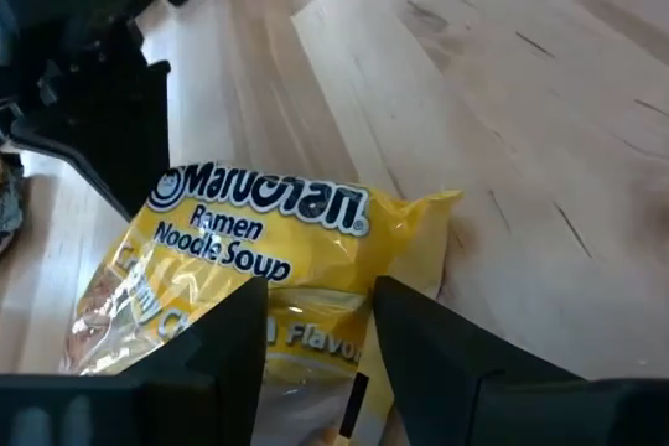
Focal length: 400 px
Measure the gap from the fingertips to the packet seen at (x=264, y=236). In centimetres, please.
2.6 centimeters
